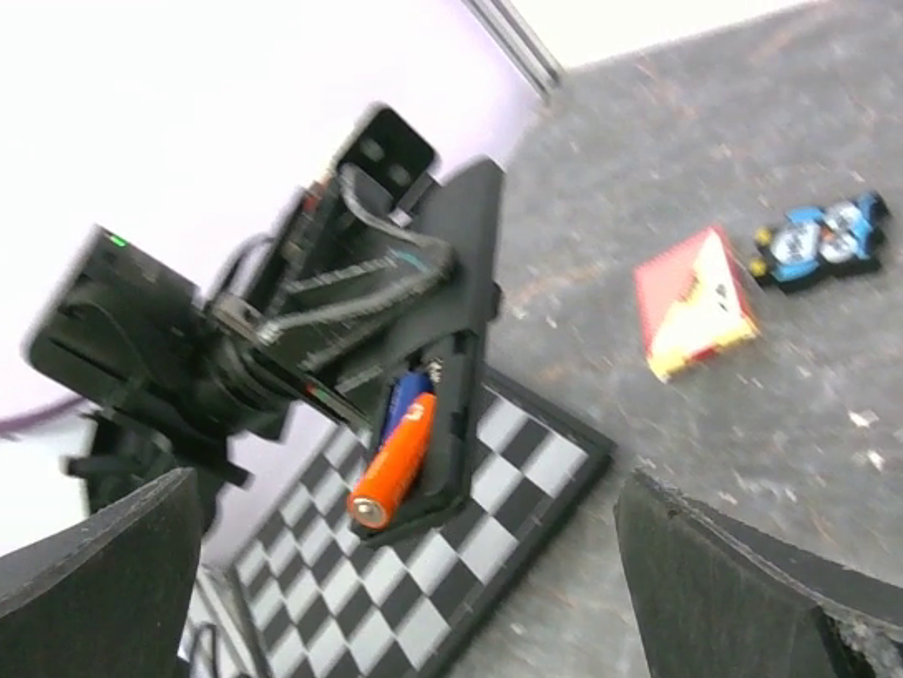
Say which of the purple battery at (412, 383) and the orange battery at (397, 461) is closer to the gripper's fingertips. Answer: The orange battery
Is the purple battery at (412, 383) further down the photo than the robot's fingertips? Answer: No
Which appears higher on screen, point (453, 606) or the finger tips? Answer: The finger tips
